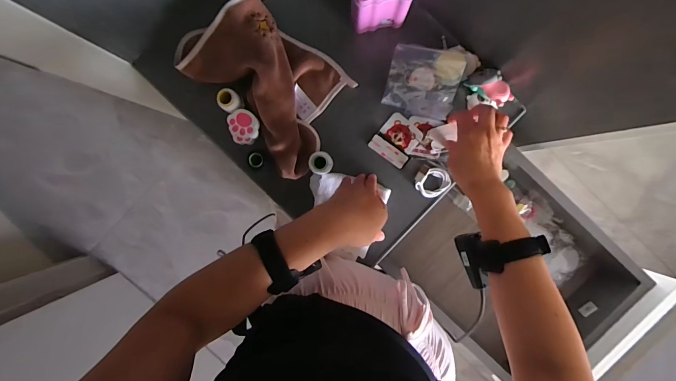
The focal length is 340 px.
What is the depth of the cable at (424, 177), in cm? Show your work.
Opposite edges: (414, 182), (452, 182)
Actual span ≈ 5.6 cm
Apparent span = 452 − 414 = 38 px
Distance from the camera = focal length × actual span ÷ apparent span = 340 × 5.6 ÷ 38 = 50.1 cm
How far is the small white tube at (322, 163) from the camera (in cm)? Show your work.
Opposite edges: (308, 162), (333, 162)
Actual span ≈ 3.6 cm
Apparent span = 333 − 308 = 25 px
Distance from the camera = focal length × actual span ÷ apparent span = 340 × 3.6 ÷ 25 = 49.0 cm
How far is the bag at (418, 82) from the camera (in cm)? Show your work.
Opposite edges: (433, 48), (416, 116)
Actual span ≈ 10.1 cm
Apparent span = √((433 − 416)² + (116 − 48)²) = 70 px
Distance from the camera = focal length × actual span ÷ apparent span = 340 × 10.1 ÷ 70 = 49.1 cm
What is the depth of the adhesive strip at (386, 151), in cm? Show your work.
Opposite edges: (371, 138), (405, 163)
Actual span ≈ 6.4 cm
Apparent span = √((405 − 371)² + (163 − 138)²) = 42 px
Distance from the camera = focal length × actual span ÷ apparent span = 340 × 6.4 ÷ 42 = 51.8 cm
